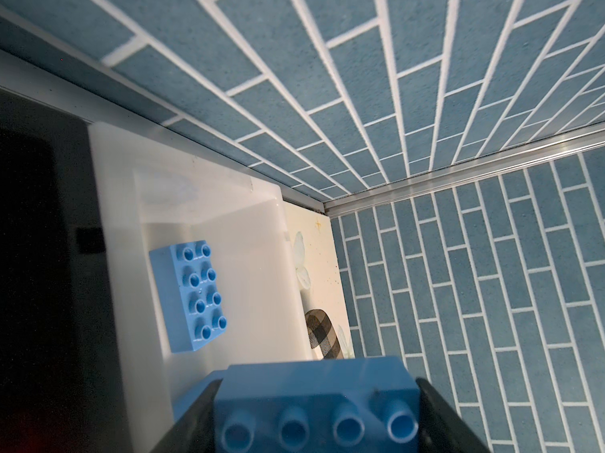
Query: How far forward is the white plastic bin at (144, 174), measured from the fingertips along where the gripper points?
Result: 3.4 cm
Query: The white plastic bin at (144, 174): lateral and vertical shift needed to align the TCP?
Result: left 6.4 cm; up 6.1 cm
